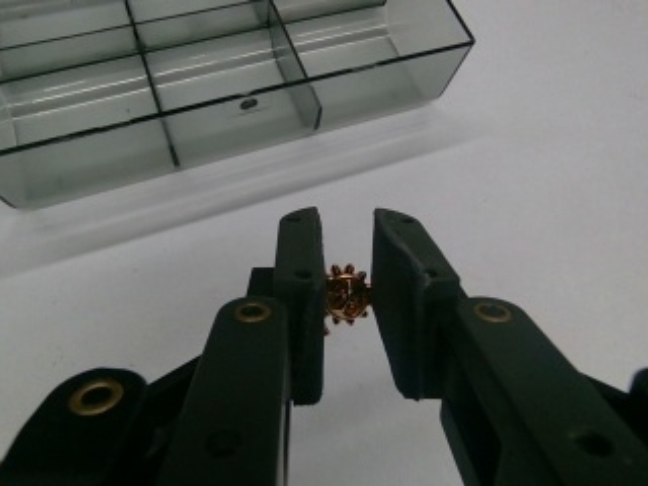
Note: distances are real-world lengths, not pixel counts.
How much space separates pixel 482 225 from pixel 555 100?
0.085 m

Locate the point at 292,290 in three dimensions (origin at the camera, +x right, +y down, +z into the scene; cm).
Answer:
(-0.6, 0.9, 8.0)

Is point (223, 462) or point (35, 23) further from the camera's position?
point (35, 23)

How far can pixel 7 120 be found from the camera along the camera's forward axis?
0.171m

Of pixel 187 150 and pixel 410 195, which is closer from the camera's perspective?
pixel 187 150

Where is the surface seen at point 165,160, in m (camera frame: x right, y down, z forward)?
(-0.061, -0.032, 0.167)

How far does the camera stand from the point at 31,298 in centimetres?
15.6

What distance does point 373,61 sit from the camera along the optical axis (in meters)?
0.212

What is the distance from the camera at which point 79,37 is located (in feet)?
0.563

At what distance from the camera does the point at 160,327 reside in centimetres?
15.9

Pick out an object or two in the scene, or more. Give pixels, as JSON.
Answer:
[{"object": "clear compartment box", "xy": [191, 86]}, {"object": "small brass gear", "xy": [347, 294]}]

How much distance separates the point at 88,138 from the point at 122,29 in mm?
70

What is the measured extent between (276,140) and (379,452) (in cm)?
12.8

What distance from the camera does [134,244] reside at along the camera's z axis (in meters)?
0.168

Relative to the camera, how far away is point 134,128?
0.140 m

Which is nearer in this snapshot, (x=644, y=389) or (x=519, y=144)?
(x=644, y=389)

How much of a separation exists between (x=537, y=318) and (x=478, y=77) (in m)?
0.120

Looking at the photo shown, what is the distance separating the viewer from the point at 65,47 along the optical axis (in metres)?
0.173
